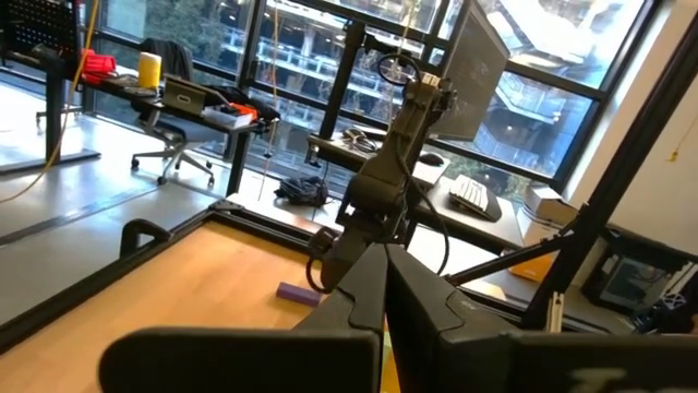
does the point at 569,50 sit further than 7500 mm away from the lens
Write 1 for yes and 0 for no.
0
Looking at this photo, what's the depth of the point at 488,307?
Looks like 77 cm.
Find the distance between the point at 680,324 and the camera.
It's 67 cm away.
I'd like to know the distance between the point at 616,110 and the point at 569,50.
~70 cm
